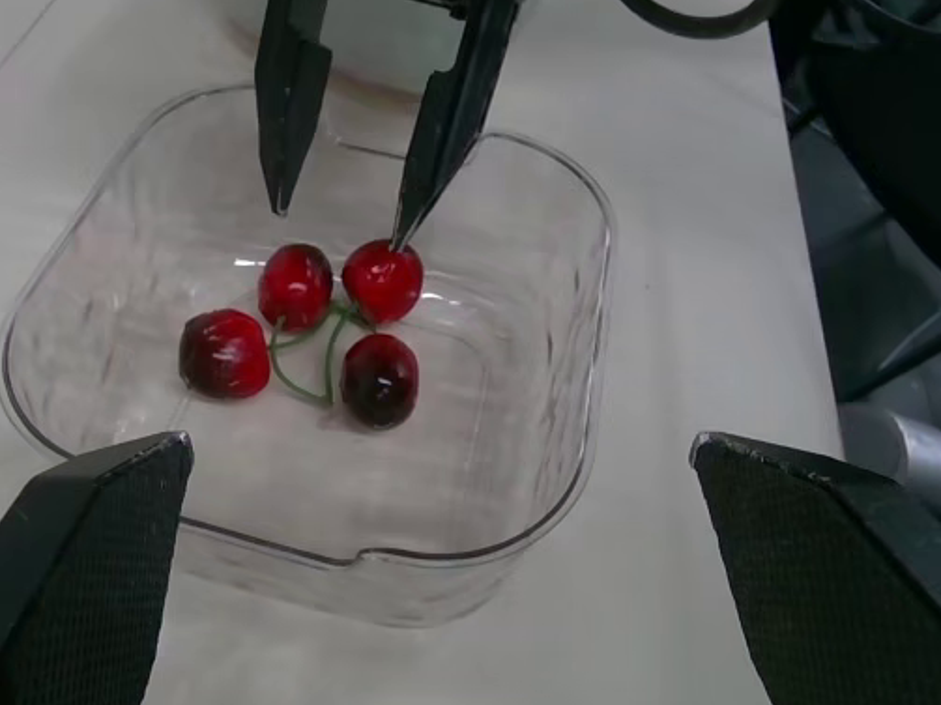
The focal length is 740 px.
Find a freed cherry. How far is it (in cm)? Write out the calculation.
Location: (380, 373)
Endpoints: (379, 333), (379, 429)
Apparent size = 429 - 333 = 96 px
Real size ≈ 3.2 cm
Depth = focal length * real size / apparent size = 740 * 3.2 / 96 = 24.7 cm
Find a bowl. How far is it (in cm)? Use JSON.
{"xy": [401, 524], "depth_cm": 24.3}
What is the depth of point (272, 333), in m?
0.277
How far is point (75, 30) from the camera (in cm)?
37.1
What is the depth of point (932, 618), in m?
0.060
